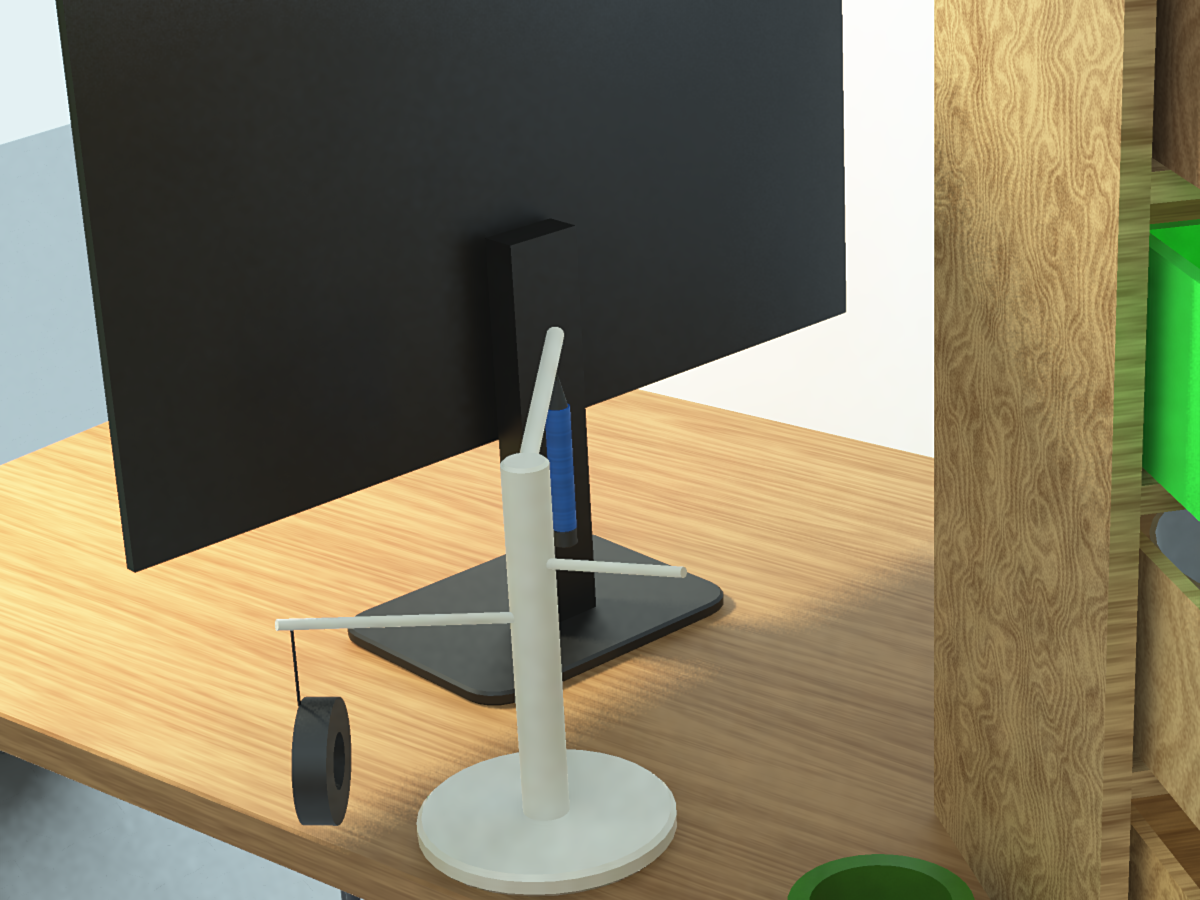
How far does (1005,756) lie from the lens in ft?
4.495

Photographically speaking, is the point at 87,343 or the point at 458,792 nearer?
the point at 458,792

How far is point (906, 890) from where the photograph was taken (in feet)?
4.663

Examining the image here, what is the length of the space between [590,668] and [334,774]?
0.969 feet

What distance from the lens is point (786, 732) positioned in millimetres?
1616

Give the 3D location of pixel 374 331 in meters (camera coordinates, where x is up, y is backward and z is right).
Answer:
(0.073, -1.618, -0.140)

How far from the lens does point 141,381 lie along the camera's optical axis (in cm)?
151.0

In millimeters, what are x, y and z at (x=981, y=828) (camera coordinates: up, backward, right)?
(-207, -1428, 209)

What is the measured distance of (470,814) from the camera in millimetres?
1513

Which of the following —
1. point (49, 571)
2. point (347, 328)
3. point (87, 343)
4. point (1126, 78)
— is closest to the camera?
point (1126, 78)

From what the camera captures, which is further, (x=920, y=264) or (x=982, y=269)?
(x=920, y=264)

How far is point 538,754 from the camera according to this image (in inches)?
58.49

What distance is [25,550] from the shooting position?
6.350ft

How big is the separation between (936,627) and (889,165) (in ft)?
1.904

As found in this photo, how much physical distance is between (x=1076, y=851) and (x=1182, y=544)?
171 mm

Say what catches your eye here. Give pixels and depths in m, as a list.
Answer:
- marker [561, 468]: 1.581 m
- monitor [431, 252]: 1.633 m

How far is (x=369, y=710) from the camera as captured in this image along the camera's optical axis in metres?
1.670

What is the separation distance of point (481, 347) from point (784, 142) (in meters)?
0.291
